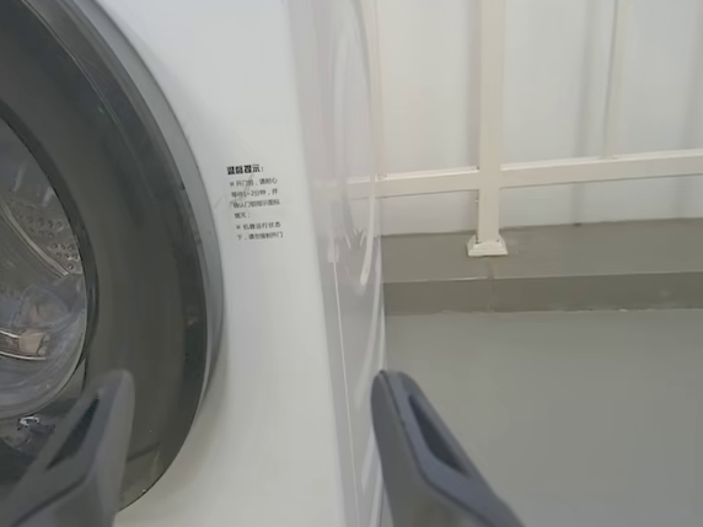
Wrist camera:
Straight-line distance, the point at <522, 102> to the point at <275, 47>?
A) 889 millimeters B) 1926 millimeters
A) 889 millimeters

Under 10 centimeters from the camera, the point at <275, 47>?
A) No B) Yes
A) No

